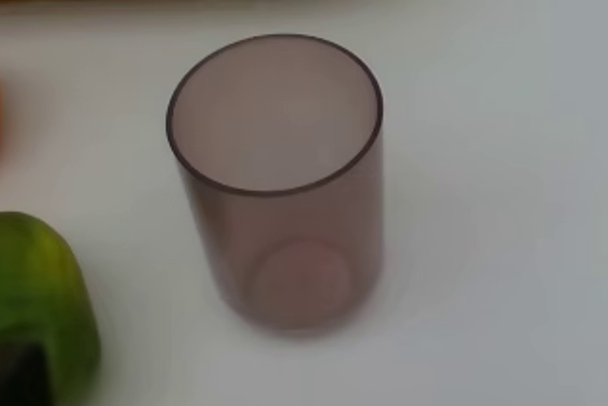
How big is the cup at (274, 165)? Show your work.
Actual size ≈ 10.6 cm
Edges: (274, 35), (274, 326)
Size in pixels = 326 - 35 = 291 px
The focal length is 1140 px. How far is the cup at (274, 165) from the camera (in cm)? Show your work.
Distance from the camera = focal length × actual size / size in pixels = 1140 × 10.6 / 291 = 41.5 cm
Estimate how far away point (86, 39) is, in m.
0.535
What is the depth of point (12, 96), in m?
0.508
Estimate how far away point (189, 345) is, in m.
0.422
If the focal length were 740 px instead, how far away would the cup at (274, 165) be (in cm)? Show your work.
Distance from the camera = focal length × actual size / size in pixels = 740 × 10.6 / 291 = 27.0 cm
